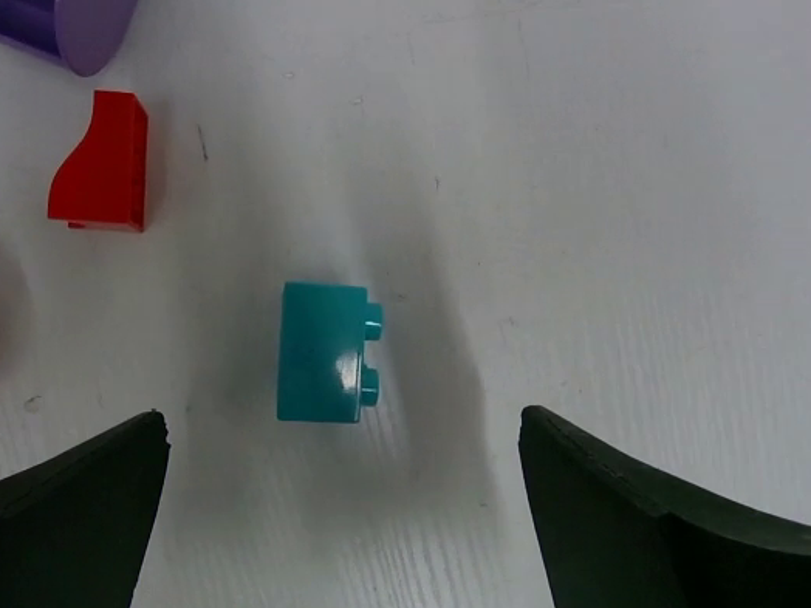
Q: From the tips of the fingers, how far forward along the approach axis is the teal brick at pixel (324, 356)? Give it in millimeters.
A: About 7 mm
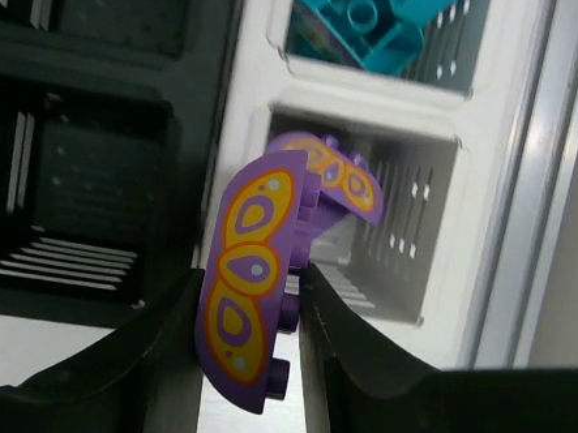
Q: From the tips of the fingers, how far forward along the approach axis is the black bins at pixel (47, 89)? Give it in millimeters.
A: About 72 mm
